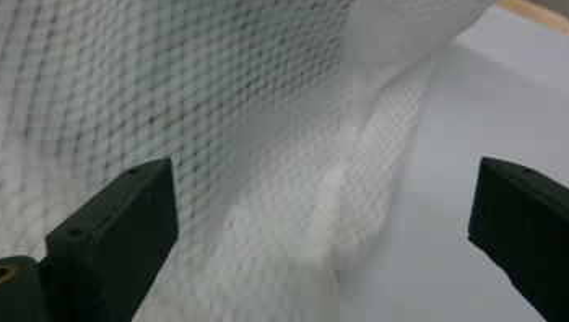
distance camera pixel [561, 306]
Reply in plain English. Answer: Seen from the camera, pixel [561, 306] lies at a depth of 7.0 centimetres.
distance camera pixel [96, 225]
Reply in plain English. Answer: Seen from the camera, pixel [96, 225] lies at a depth of 6.6 centimetres.
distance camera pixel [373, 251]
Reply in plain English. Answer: Seen from the camera, pixel [373, 251] lies at a depth of 18.3 centimetres.
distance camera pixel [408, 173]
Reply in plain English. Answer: Seen from the camera, pixel [408, 173] lies at a depth of 21.5 centimetres.
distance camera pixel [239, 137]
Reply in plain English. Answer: Seen from the camera, pixel [239, 137] lies at a depth of 19.2 centimetres.
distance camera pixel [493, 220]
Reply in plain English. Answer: Seen from the camera, pixel [493, 220] lies at a depth of 8.8 centimetres.
